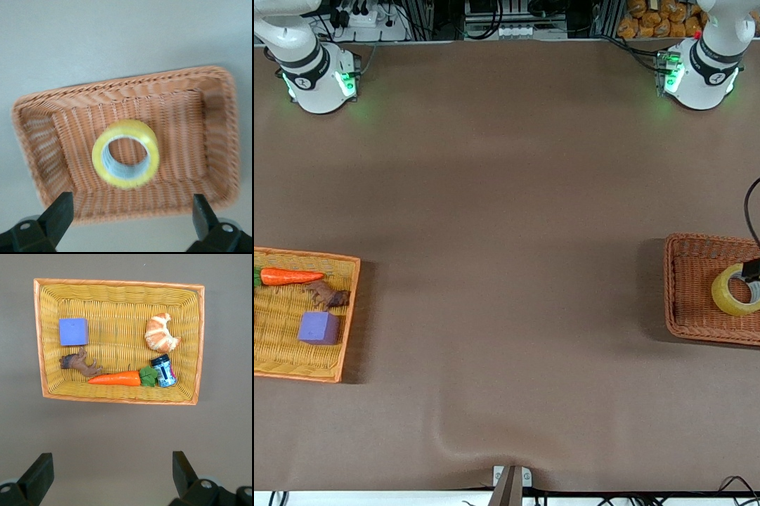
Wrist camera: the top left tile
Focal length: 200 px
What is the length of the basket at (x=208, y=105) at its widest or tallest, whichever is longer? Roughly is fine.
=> Estimated 34 centimeters.
